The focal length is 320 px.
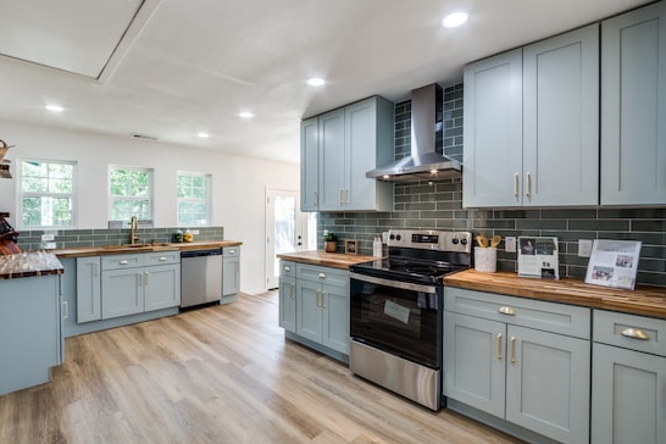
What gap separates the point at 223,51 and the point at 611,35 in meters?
2.29

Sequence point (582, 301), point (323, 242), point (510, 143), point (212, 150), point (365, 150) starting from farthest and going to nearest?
1. point (212, 150)
2. point (323, 242)
3. point (365, 150)
4. point (510, 143)
5. point (582, 301)

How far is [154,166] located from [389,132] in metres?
3.54

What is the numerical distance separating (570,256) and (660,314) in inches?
28.7

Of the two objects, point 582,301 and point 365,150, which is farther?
point 365,150

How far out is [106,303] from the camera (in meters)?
3.65

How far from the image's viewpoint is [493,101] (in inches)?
87.9

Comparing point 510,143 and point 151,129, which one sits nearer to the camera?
point 510,143

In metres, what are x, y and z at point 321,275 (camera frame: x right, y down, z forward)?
(-0.12, 0.49, 3.02)

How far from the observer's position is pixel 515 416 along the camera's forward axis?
1983 mm

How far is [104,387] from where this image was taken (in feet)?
8.06

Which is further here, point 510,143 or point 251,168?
point 251,168

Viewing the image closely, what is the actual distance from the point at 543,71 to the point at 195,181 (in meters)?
4.82

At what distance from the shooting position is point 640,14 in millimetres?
1738

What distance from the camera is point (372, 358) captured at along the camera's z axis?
2578 millimetres

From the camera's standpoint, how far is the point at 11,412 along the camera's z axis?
6.89 feet

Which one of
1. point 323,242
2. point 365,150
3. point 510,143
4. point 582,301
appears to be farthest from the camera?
point 323,242

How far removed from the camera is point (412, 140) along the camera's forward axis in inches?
110

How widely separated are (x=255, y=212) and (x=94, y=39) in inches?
167

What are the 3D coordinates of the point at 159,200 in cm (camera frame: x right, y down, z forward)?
(-261, -33, 462)

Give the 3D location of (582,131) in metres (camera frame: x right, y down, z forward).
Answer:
(1.45, -0.54, 1.93)

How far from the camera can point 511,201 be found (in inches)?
85.7

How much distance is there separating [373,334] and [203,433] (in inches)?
52.6
